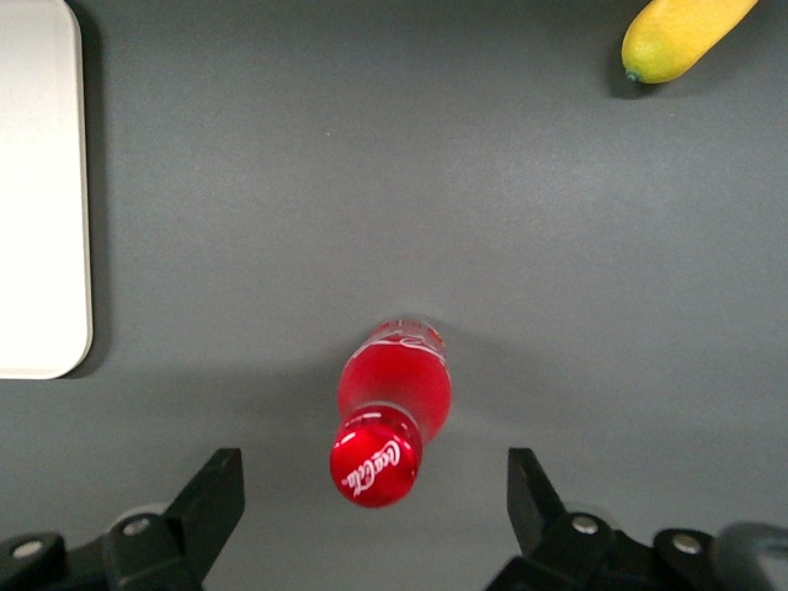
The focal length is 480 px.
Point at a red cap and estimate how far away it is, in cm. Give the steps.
Location: (376, 452)
Opposite edges: (360, 503), (392, 408)
Apparent size = sqrt((392 - 360)^2 + (503 - 408)^2) = 100 px
Physical size: about 2.9 cm
Depth = focal length * physical size / apparent size = 480 * 2.9 / 100 = 13.9 cm
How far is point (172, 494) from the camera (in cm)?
33.8
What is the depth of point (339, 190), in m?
0.319
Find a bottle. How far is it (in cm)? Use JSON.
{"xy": [395, 384], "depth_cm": 17.8}
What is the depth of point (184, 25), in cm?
31.7
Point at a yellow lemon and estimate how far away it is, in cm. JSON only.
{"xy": [674, 31], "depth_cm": 26.3}
